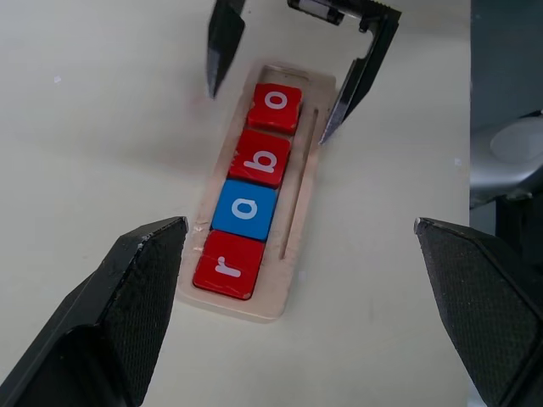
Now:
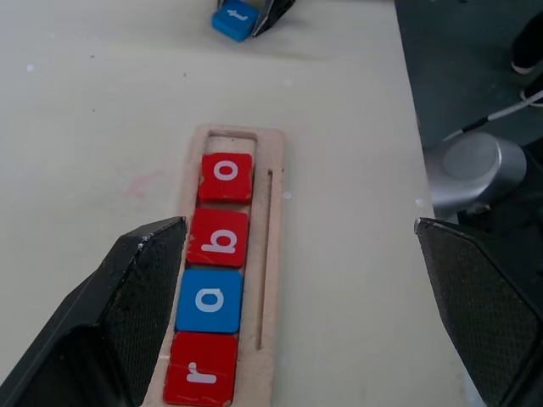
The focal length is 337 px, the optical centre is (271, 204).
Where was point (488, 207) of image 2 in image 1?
[530, 195]
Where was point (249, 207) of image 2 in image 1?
[292, 136]
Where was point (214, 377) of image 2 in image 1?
[238, 272]
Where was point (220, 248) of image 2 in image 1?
[260, 167]
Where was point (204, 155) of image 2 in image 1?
[258, 84]
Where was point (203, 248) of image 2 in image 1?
[245, 163]
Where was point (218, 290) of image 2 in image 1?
[253, 202]
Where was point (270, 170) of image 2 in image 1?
[316, 109]
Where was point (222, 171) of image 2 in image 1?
[272, 100]
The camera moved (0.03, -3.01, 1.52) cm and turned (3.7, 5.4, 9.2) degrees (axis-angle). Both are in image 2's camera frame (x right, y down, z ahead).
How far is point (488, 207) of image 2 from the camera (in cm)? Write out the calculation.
Same point in image 1: (530, 195)
Lens distortion: small
Without the rotation = (530, 195) rotated by (-3.7, -5.4, -9.2) degrees = (479, 180)
Parallax in y = 180 - 207 = -27 px
Pixels from centre = 180 - 204 = -24 px
Depth = (focal length * move down - pixels from centre * move ahead) / parallax = (337 * (-3.01) - (-24) * 1.52) / (-27) = (-1014.37 - (-36.48)) / (-27) = -977.89 / (-27) = 36.2 cm
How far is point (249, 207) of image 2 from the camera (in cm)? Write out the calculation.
Same point in image 1: (292, 136)
Lens distortion: small
Without the rotation = (292, 136) rotated by (-3.7, -5.4, -9.2) degrees = (251, 158)
Parallax in y = 158 - 207 = -49 px
Pixels from centre = 158 - 204 = -46 px
Depth = (focal length * move down - pixels from centre * move ahead) / parallax = (337 * (-3.01) - (-46) * 1.52) / (-49) = (-1014.37 - (-69.92)) / (-49) = -944.45 / (-49) = 19.3 cm
